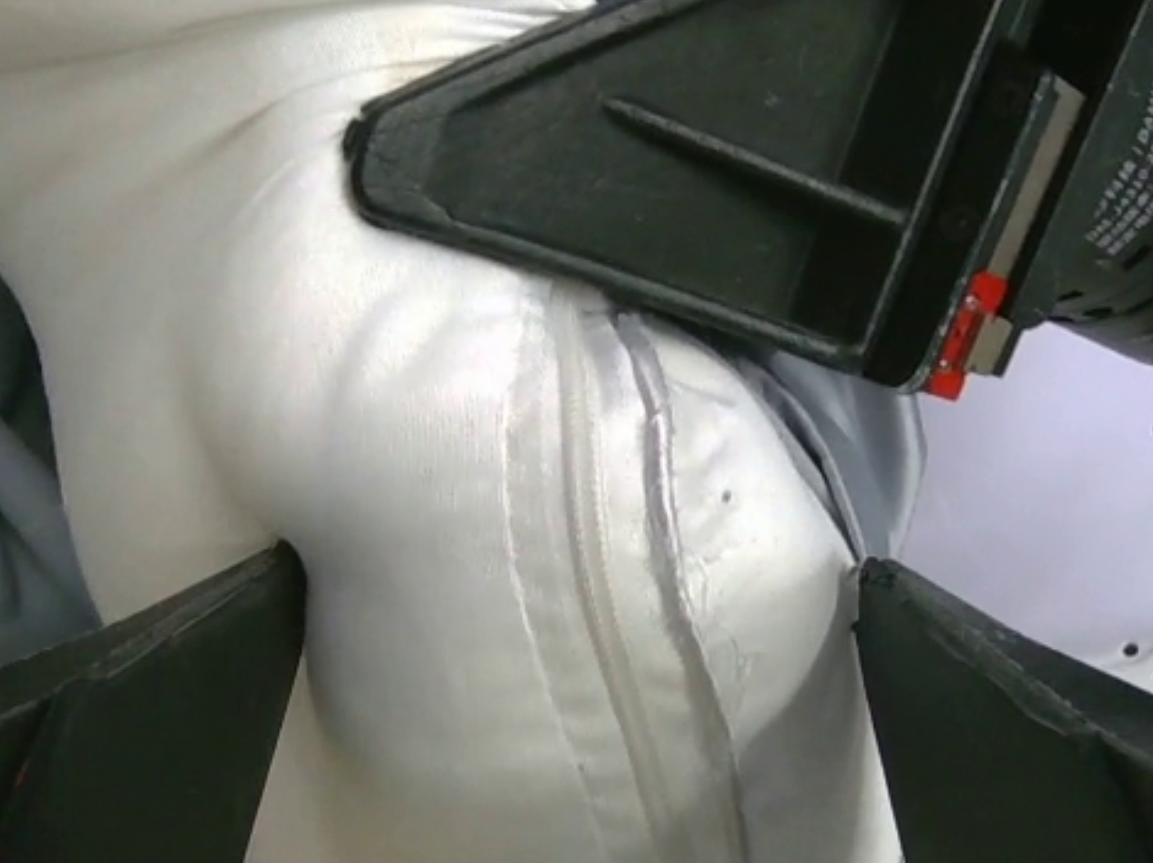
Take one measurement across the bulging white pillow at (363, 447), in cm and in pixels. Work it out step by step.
Actual size ≈ 9.0 cm
Edge pixels: (87, 583), (627, 318)
Apparent size = √((627 - 87)² + (583 - 318)²) = 602 px
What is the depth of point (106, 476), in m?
0.13
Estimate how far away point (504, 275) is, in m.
0.12
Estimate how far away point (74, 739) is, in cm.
8.7
